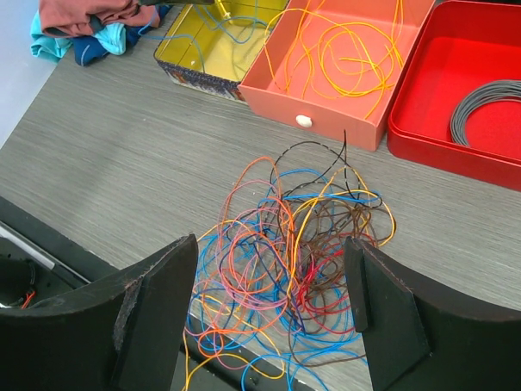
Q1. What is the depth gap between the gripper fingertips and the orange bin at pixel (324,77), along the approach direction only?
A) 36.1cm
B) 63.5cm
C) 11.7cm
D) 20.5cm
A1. A

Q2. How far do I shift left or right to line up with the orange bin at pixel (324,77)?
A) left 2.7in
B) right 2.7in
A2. B

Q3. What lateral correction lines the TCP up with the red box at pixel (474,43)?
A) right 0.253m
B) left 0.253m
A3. A

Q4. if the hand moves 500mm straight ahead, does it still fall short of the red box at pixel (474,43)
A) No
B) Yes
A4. A

